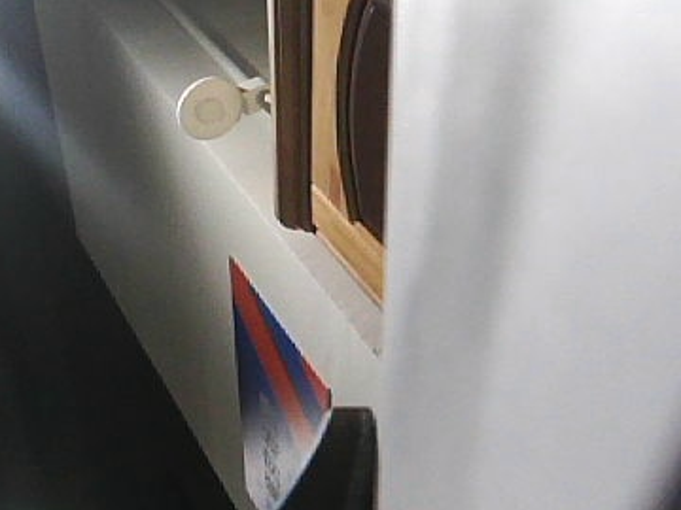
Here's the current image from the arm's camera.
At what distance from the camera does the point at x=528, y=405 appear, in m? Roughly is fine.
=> 0.06
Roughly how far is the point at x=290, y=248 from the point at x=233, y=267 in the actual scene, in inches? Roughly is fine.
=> 13
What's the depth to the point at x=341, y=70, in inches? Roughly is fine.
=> 38
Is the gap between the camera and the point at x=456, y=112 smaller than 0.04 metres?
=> nope
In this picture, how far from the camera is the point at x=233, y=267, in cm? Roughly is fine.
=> 160
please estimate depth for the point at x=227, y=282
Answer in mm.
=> 1678
